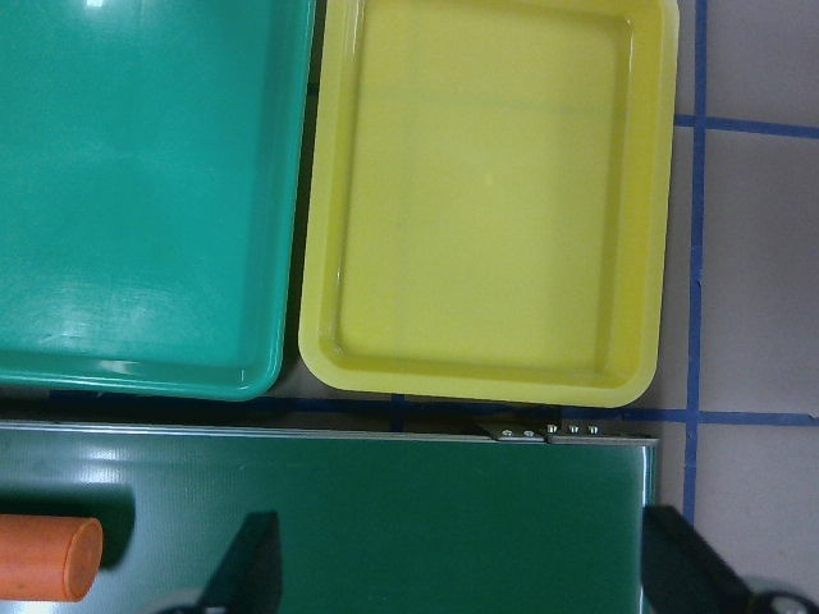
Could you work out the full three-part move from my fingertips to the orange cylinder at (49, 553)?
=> left by 21.8 centimetres, down by 10.1 centimetres, forward by 16.4 centimetres
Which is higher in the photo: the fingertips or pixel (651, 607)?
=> the fingertips
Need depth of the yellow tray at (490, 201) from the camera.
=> 45.9 centimetres
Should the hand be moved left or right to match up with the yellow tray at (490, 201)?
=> right
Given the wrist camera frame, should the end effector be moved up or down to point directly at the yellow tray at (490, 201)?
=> up
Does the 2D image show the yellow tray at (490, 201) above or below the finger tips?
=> above
